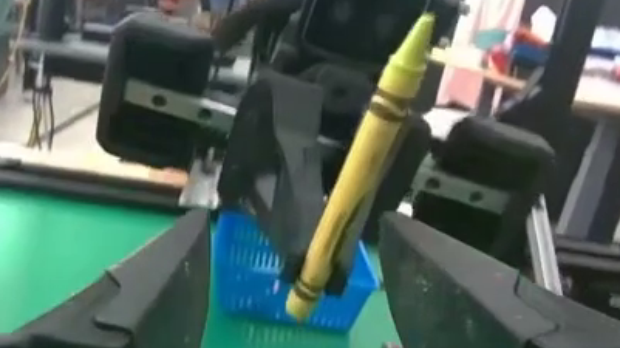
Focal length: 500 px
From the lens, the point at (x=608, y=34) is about 94.9 inches away.
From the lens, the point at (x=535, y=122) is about 25.6 inches away.
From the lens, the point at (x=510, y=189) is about 9.0 inches away.
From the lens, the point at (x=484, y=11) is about 154.0 inches away.
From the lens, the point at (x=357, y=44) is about 8.5 inches away.
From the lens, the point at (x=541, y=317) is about 2.7 inches away.
